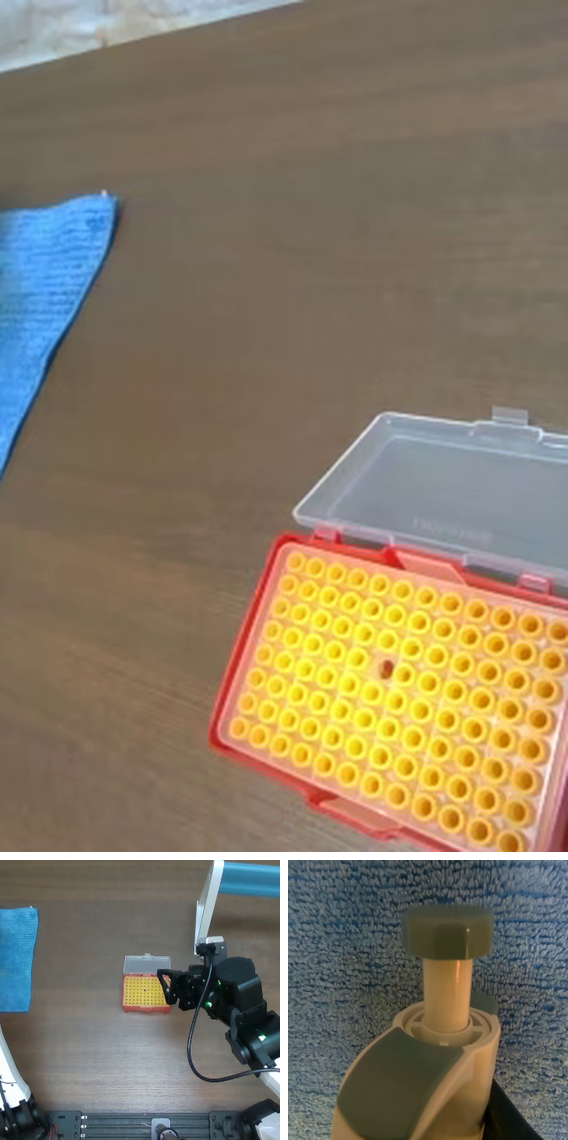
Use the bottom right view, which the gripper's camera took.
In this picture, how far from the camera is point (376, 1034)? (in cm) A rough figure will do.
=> about 11 cm
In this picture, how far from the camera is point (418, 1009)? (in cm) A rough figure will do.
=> about 8 cm
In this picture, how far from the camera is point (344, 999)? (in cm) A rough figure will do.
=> about 10 cm
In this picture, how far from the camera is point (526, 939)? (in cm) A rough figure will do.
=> about 8 cm
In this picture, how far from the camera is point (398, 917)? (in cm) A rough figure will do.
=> about 9 cm
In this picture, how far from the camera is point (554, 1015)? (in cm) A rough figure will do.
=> about 9 cm
